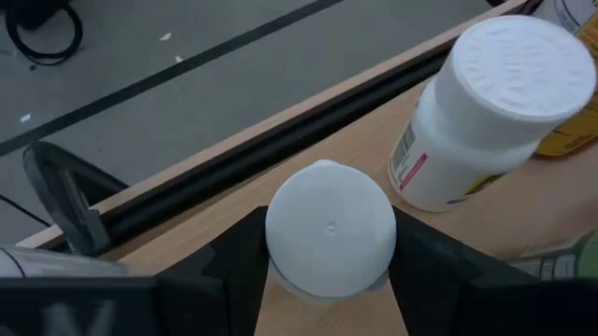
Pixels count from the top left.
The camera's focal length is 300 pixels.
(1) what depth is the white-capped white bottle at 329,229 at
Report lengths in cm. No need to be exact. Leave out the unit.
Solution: 9
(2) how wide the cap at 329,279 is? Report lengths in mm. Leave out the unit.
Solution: 37
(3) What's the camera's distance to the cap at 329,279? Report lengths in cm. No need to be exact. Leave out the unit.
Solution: 8
